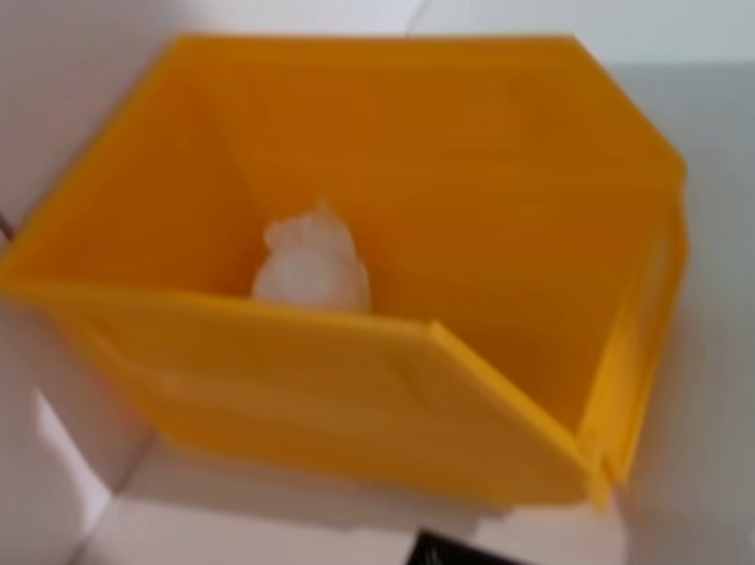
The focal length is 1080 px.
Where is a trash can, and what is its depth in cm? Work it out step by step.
Pixel: (507, 193)
Edges: (58, 184), (673, 298)
Size in pixels = √((673 - 58)² + (298 - 184)²) = 625 px
Physical size ≈ 24.1 cm
Depth = focal length × physical size / size in pixels = 1080 × 24.1 / 625 = 41.6 cm
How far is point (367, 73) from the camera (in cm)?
43.0
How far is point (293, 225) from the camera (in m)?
0.49
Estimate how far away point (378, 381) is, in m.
0.35
